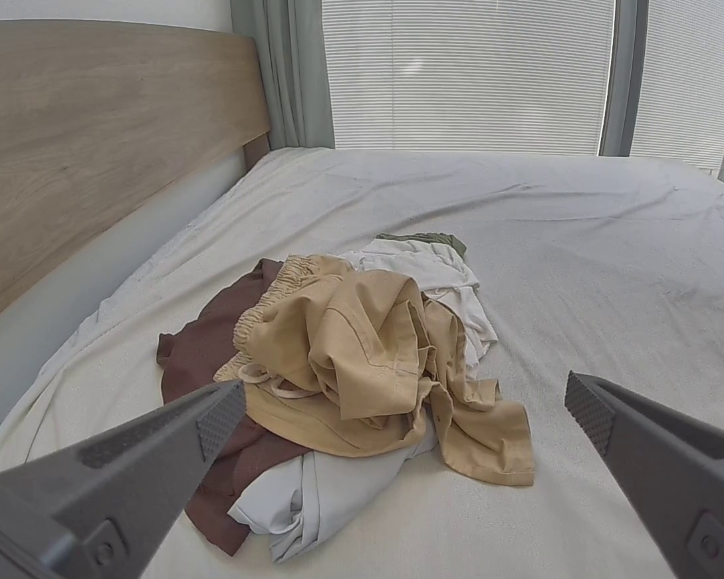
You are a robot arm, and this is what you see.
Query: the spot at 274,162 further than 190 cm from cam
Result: no
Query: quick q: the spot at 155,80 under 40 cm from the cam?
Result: no
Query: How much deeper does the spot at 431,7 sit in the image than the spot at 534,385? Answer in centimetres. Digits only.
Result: 67.1
